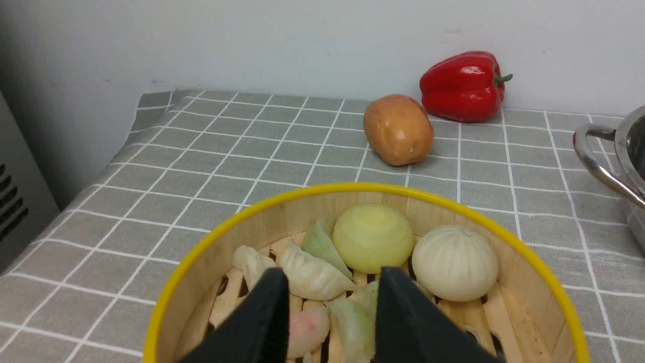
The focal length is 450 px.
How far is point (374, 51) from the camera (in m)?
0.535
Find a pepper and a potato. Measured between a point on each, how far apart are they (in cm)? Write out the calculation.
Pepper: at (462, 82), depth ≈ 48.2 cm
Potato: at (397, 126), depth ≈ 41.6 cm
Gap across the image ≈ 9.7 cm
Depth gap = 48.2 - 41.6 = 6.6 cm
Total distance = sqrt(gap across the image^2 + depth gap^2) = sqrt(9.7^2 + 6.6^2) = 11.7 cm
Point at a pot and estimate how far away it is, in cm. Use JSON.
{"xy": [626, 182], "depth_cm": 30.6}
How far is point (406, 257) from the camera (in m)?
0.307
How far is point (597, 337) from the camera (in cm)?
28.4
